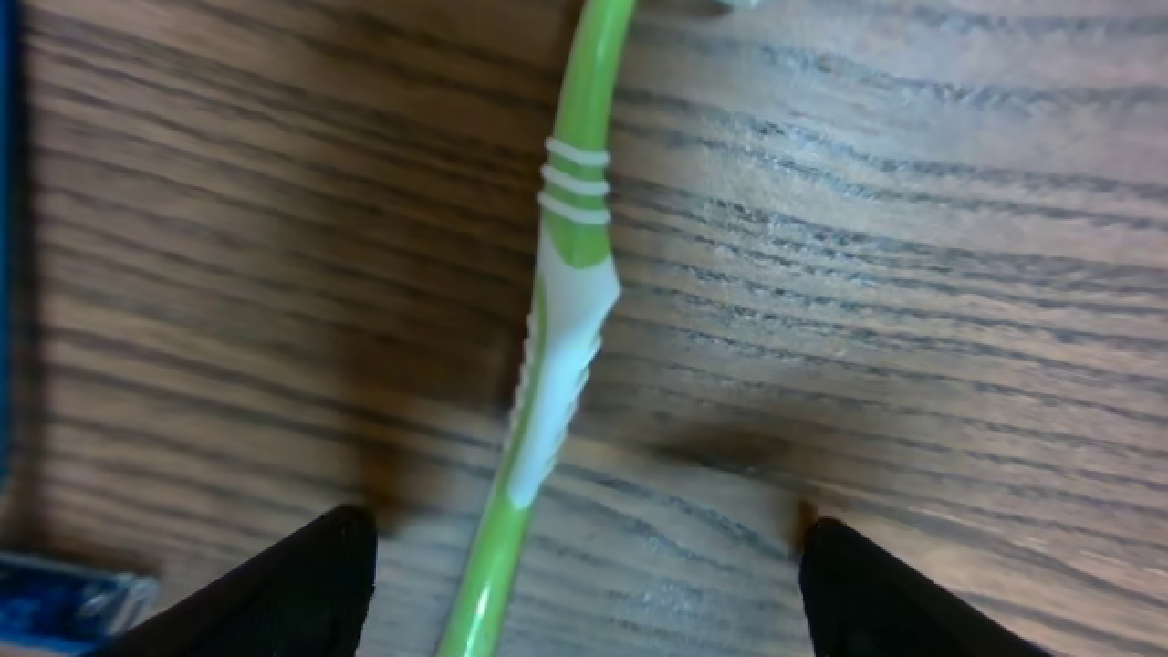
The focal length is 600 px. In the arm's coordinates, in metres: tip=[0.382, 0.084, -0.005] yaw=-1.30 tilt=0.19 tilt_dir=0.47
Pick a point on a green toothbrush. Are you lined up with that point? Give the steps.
Green toothbrush: at (577, 285)
Going straight down, the gripper lands at: (581, 524)
Offset right in the picture ≈ 0.000 m
Offset up in the picture ≈ 0.042 m
Picture right, in the arm's axes = (cos(yaw), sin(yaw)) = (cos(-1.30), sin(-1.30)) = (0.267, -0.964)
Picture up, in the arm's axes = (-sin(yaw), cos(yaw)) = (0.964, 0.267)
Move = offset right × picture right + offset up × picture up = 0.000 × (0.267, -0.964) + 0.042 × (0.964, 0.267) = (0.040, 0.011) m
Goal = tip + move = (0.382, 0.084) + (0.040, 0.011) = (0.422, 0.095) m
Distance to move = √(0.040² + 0.011²) = 0.041 m
Lined up (within 0.02 m)? 0.041 ≥ 0.02, so no
